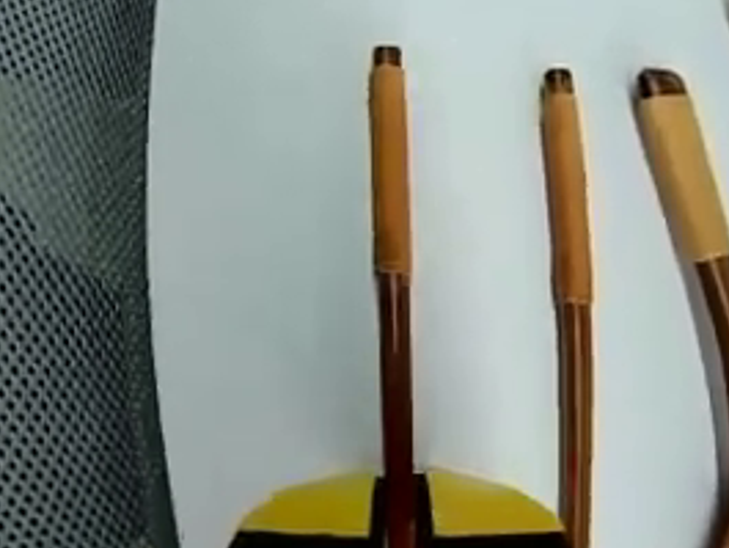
How much distance separates the camera from the surface at x=576, y=130, in millimeters? Digits only. 140
what is the distance from camera to the surface at x=381, y=1 minus the distance to the surface at x=694, y=419
Use millimeters. Digits only. 29
How much distance separates the camera from the surface at x=226, y=180, in millimeters? Digits only. 146
How far apart, point to point, are the surface at x=15, y=42 and the surface at x=694, y=419, in millimeters? Digits only. 205
Depth estimate for the brown chopstick at x=386, y=232, please. Use millimeters. Digits only. 138
Depth of the surface at x=15, y=42 from the viewer, in millimeters? Digits only. 130
Give the range difference of the surface at x=656, y=114 relative to the surface at x=20, y=530. Use millimeters. Digits only. 25
